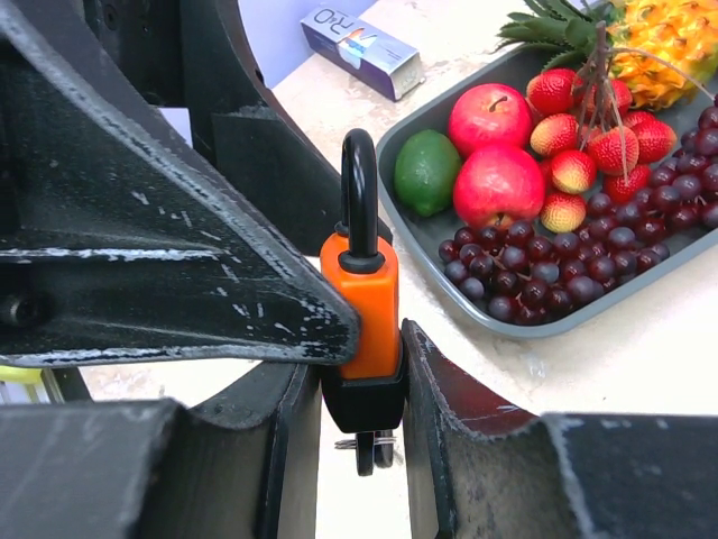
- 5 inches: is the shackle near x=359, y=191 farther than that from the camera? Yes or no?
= No
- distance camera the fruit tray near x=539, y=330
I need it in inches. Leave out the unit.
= 12.4
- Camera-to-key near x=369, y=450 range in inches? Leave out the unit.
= 5.2
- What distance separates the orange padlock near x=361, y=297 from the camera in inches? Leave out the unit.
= 3.9
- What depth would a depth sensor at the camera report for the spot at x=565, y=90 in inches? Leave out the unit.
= 14.5
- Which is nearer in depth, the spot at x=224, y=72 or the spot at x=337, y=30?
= spot at x=224, y=72
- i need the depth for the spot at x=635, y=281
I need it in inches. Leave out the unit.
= 12.3
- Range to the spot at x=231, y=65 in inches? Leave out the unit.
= 5.9
